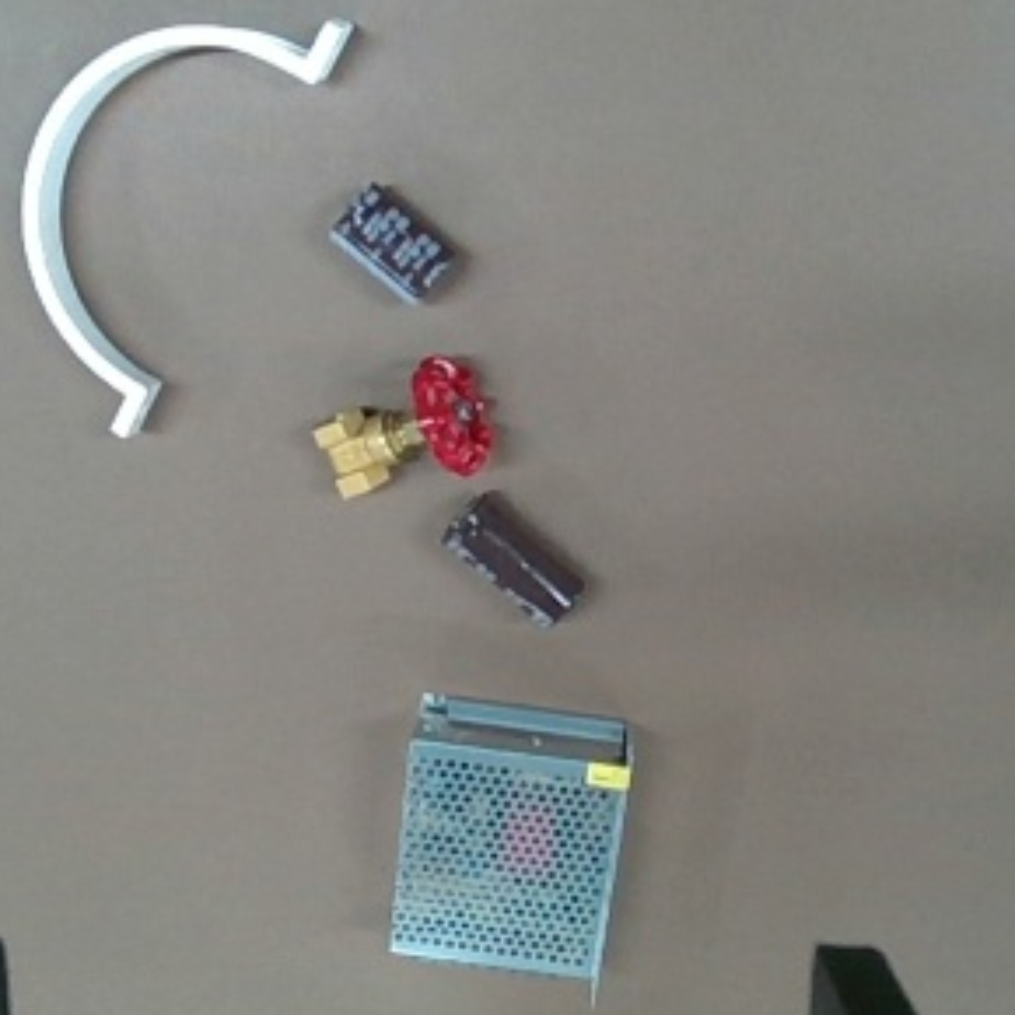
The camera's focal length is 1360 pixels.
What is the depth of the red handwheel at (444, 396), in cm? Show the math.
Physical size ≈ 5.2 cm
Opposite edges: (425, 358), (480, 467)
Size in pixels = sqrt((480 - 425)^2 + (467 - 358)^2) = 122 px
Depth = focal length * physical size / size in pixels = 1360 * 5.2 / 122 = 58.0 cm
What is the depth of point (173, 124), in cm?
58.0
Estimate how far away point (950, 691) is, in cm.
61.9
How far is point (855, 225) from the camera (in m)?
0.571
